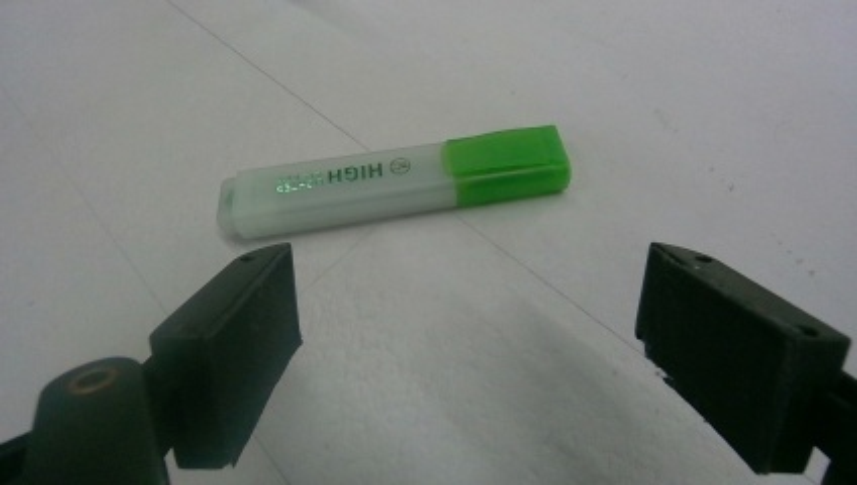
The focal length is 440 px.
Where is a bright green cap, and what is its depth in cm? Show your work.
Pixel: (508, 166)
Opposite edges: (451, 174), (567, 155)
Size in pixels = sqrt((567 - 451)**2 + (174 - 155)**2) = 118 px
Real size ~ 4.0 cm
Distance from the camera = focal length * real size / size in pixels = 440 * 4.0 / 118 = 14.9 cm
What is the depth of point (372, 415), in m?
0.125
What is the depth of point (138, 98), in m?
0.204
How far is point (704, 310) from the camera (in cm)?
7.6
